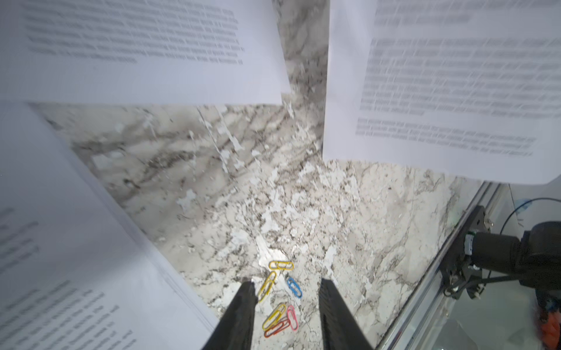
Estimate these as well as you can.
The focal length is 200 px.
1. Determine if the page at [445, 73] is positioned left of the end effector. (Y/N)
N
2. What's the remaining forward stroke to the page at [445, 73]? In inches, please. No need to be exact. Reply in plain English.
Along where the gripper points, the separation between its tips and the page at [445, 73] is 4 inches.
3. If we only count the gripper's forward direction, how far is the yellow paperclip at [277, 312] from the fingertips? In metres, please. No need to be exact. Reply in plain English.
The fingertips would come level with the yellow paperclip at [277, 312] after a forward move of 0.05 metres.
